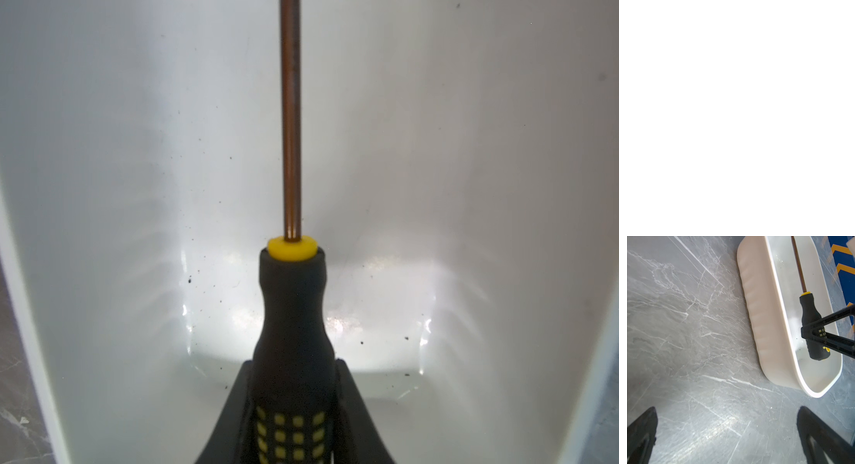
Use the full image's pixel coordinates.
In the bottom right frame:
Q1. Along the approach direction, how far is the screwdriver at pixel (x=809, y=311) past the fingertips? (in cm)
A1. 14.5

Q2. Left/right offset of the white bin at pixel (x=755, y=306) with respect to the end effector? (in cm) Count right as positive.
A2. 3.3

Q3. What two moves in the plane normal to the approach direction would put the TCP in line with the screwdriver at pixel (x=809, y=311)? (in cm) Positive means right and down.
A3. 11.7, -1.8

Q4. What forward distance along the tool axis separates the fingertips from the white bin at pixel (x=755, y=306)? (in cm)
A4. 13.2

